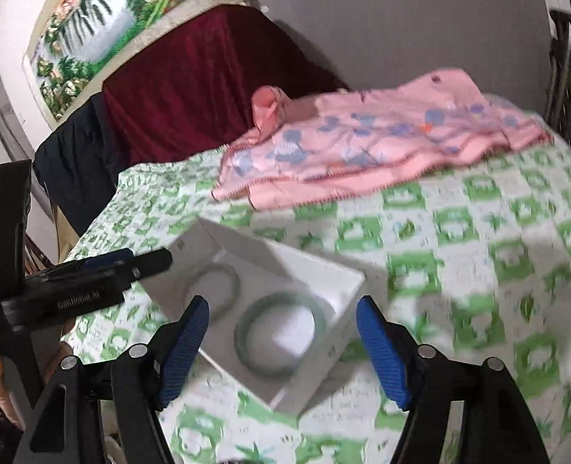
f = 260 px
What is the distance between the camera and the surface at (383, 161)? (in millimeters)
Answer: Somewhere near 273 mm.
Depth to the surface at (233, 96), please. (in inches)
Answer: Estimated at 16.5 in.
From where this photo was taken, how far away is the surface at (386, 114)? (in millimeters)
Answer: Looks like 371 mm.
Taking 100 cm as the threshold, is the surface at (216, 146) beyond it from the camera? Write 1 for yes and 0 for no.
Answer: 0
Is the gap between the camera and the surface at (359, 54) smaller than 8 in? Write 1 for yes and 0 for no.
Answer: 0
